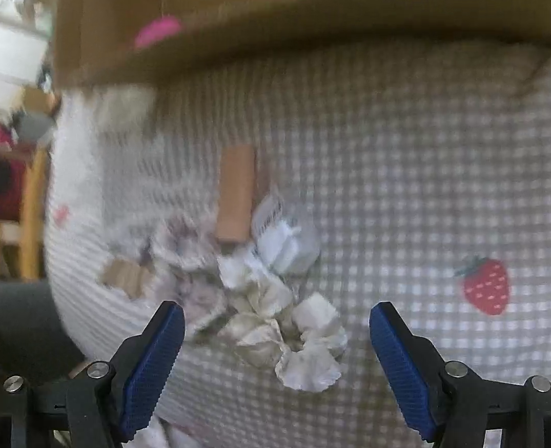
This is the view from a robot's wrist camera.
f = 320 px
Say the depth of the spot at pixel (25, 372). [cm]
Around 22.7cm.
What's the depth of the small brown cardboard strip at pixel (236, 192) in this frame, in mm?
Around 160mm.
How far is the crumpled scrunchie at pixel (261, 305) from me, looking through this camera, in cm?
Around 12.1cm.
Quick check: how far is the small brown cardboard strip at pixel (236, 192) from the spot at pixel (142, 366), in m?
Around 0.102m.
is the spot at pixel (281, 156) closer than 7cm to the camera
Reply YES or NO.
NO.
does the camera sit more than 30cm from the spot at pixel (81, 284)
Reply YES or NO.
NO.
